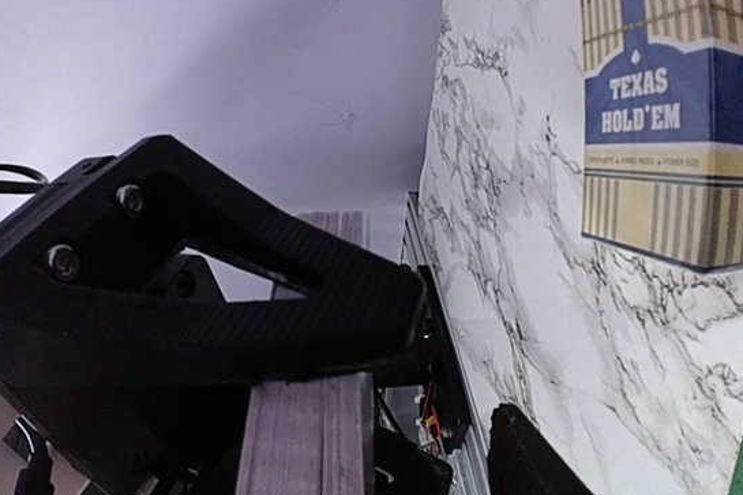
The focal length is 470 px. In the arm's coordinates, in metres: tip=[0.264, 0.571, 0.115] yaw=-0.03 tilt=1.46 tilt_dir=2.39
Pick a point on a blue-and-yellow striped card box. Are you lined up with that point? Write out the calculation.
Blue-and-yellow striped card box: pixel (667, 123)
Where the gripper would land if lowered straight down: (391, 432)
Gap right in the picture ≈ 0.009 m
Gap up in the picture ≈ 0.073 m
Picture right, in the arm's axes = (cos(yaw), sin(yaw)) = (cos(-0.03), sin(-0.03)) = (1.000, -0.030)
Picture up, in the arm's axes = (-sin(yaw), cos(yaw)) = (0.030, 1.000)
Move = gap right * picture right + gap up * picture up = 0.009 * (1.000, -0.030) + 0.073 * (0.030, 1.000) = (0.011, 0.073) m
New position = tip + move = (0.264, 0.571) + (0.011, 0.073) = (0.275, 0.644) m
Length of the move = sqrt(0.011^2 + 0.073^2) = 0.074 m
Lined up (within 0.02 m)? 0.074 >= 0.02, so no
